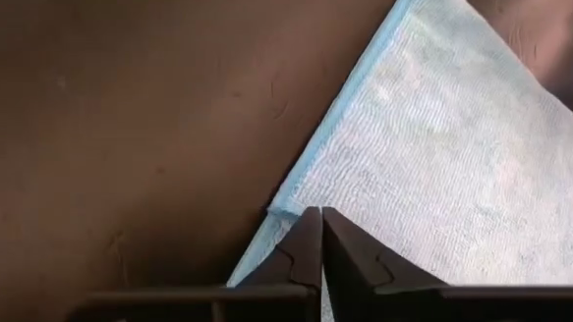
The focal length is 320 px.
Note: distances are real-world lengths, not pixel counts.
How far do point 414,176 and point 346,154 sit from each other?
0.04 metres

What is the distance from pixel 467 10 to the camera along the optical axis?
19.0 centimetres

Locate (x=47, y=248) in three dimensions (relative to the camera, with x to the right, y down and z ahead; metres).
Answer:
(-0.068, 0.025, 0.090)

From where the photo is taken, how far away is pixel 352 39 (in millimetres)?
155

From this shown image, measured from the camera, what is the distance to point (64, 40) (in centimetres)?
10.6

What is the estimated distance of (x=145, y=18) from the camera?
118 mm

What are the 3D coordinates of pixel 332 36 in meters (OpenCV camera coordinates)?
(0.022, -0.059, 0.151)

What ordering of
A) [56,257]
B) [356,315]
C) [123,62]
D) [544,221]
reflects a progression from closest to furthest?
1. [356,315]
2. [56,257]
3. [123,62]
4. [544,221]

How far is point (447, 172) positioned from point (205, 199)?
11.8 centimetres

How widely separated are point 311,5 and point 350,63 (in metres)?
0.03

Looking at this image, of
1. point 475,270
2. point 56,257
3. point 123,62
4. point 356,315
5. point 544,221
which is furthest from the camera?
point 544,221

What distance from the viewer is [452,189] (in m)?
0.15

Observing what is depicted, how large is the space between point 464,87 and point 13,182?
0.661ft

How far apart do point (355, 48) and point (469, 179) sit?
0.09 meters

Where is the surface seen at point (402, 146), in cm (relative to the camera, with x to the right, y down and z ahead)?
(5.5, -0.7, 15.0)

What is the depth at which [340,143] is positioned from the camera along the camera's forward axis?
0.14 m

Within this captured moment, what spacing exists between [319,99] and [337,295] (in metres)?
0.08

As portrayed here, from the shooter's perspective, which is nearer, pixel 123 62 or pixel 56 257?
pixel 56 257

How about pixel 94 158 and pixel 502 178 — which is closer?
pixel 94 158

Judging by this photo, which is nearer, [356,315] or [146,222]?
[356,315]

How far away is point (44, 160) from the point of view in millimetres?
95

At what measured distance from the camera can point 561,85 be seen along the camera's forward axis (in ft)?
0.71

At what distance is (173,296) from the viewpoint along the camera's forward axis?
0.114 feet
